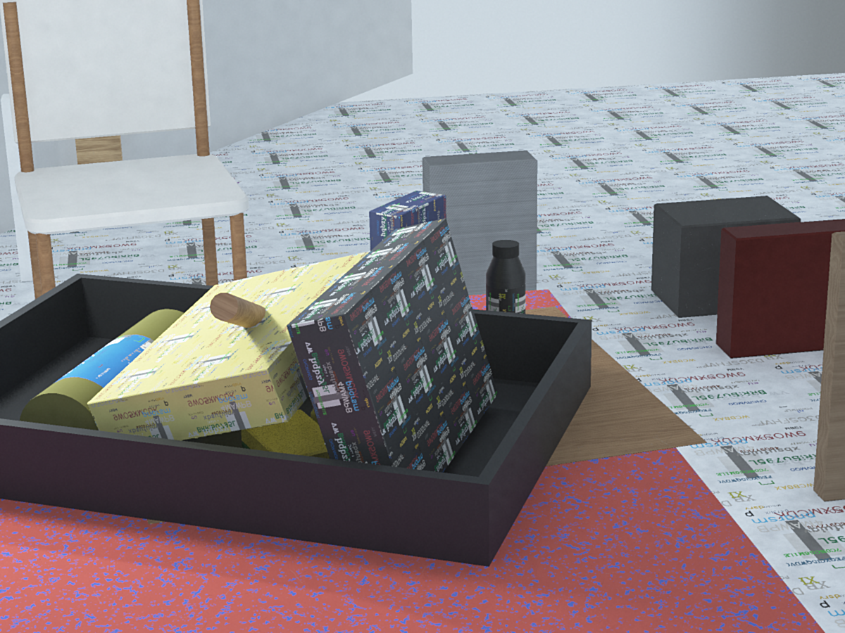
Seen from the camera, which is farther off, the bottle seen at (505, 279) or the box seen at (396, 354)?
The bottle.
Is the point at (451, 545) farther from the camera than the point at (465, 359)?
Nope.
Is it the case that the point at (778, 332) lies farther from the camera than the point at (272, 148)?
Nope.
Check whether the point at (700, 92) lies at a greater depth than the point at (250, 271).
Yep.
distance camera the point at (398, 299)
1.41 m.
